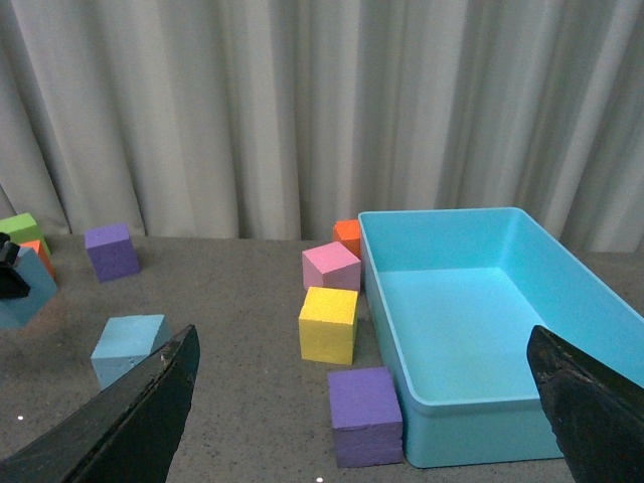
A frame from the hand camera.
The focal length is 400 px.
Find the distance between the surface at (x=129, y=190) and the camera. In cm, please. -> 68.7 centimeters
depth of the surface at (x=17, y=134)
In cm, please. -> 63.3 centimeters
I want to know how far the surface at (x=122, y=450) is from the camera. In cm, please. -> 6.8 centimeters
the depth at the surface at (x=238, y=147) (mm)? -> 660 millimeters
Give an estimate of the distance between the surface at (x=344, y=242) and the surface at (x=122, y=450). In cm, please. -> 53.3 centimeters
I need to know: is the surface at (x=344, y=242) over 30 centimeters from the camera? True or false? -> True
